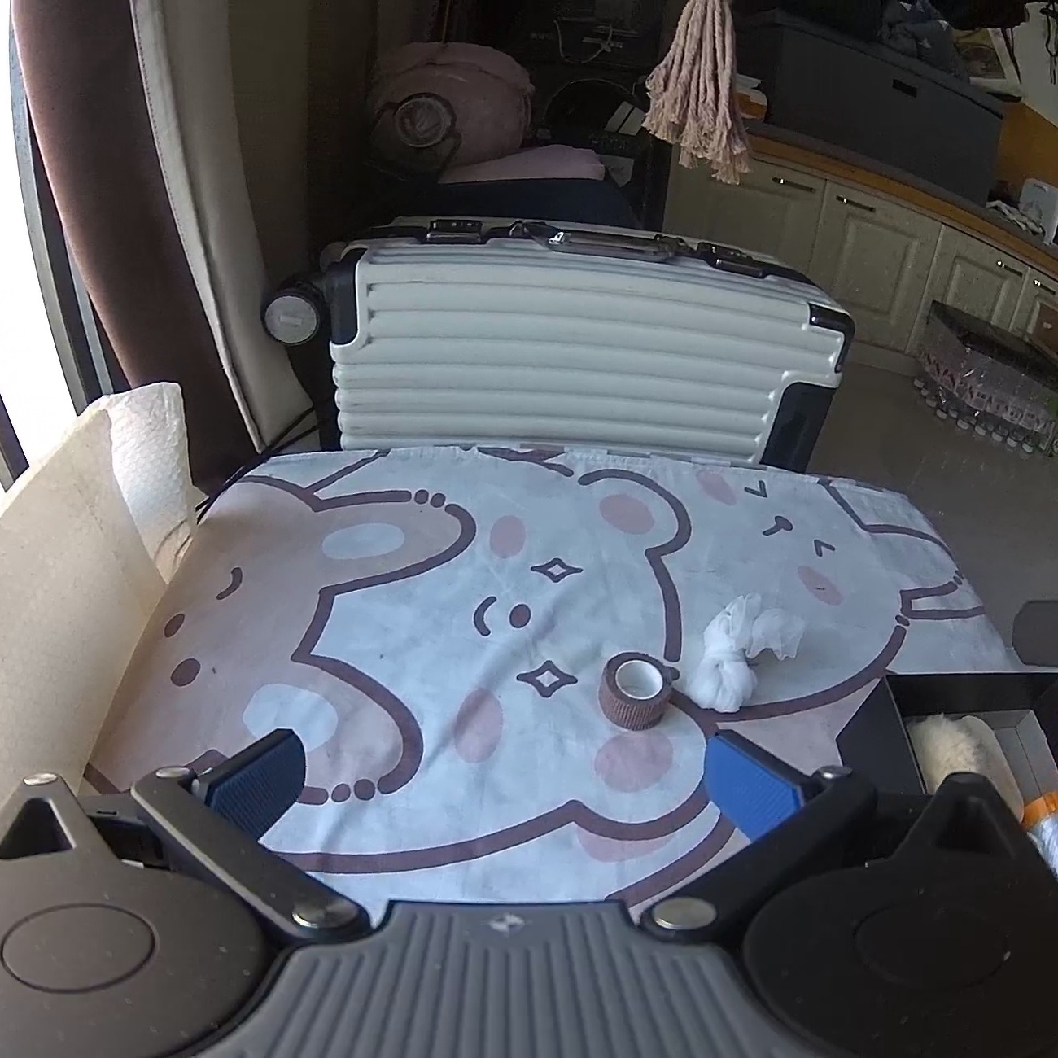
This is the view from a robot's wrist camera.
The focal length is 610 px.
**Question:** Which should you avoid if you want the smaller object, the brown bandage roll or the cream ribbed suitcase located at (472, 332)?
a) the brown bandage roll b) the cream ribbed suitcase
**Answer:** b)

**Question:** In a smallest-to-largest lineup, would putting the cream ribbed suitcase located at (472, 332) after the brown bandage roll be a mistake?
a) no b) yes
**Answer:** a)

